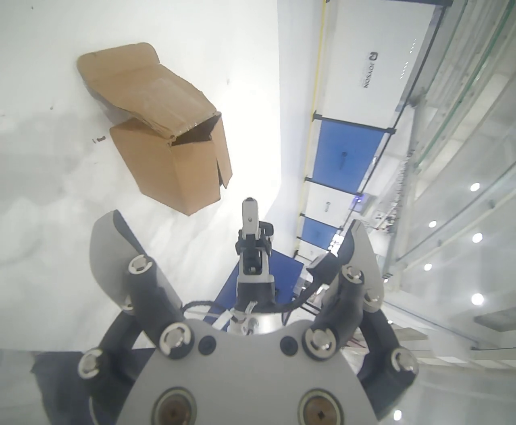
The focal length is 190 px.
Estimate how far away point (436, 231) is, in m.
4.469
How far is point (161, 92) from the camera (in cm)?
16.3
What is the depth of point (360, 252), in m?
0.097
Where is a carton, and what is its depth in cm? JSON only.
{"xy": [172, 148], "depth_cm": 15.1}
